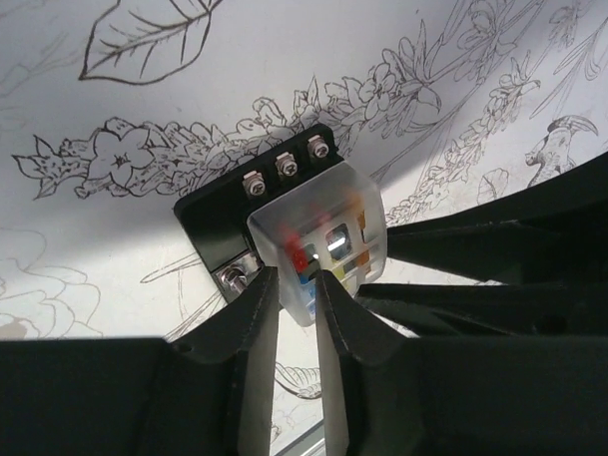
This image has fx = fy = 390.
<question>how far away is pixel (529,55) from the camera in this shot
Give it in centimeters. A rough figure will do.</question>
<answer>22 centimeters</answer>
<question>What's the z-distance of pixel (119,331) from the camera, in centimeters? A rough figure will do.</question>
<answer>15 centimeters</answer>
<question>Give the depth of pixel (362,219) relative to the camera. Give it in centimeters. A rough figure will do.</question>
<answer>16 centimeters</answer>
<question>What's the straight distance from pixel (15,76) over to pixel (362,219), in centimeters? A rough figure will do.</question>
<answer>12 centimeters</answer>
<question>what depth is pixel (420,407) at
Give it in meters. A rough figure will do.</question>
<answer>0.03 meters</answer>
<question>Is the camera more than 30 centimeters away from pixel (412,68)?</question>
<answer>Nope</answer>
